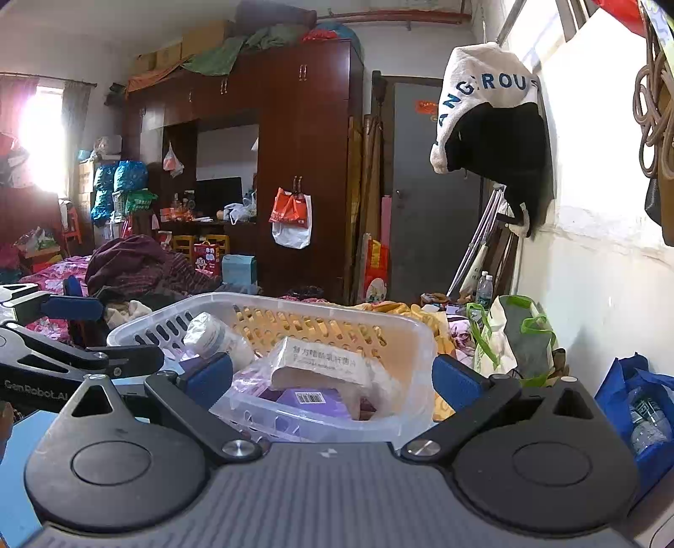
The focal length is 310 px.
Between the point at 137,267 and the point at 431,73, the more distant from the lens is the point at 431,73.
The photo places the point at 201,92 at a depth of 8 feet.
In the real scene, the point at 239,194 and the point at 431,73 are separated by 7 feet, point to point.
The camera sees the point at 181,147 at a depth of 9 feet.
Along the camera's viewing axis, the point at 247,56 is 7 feet out.
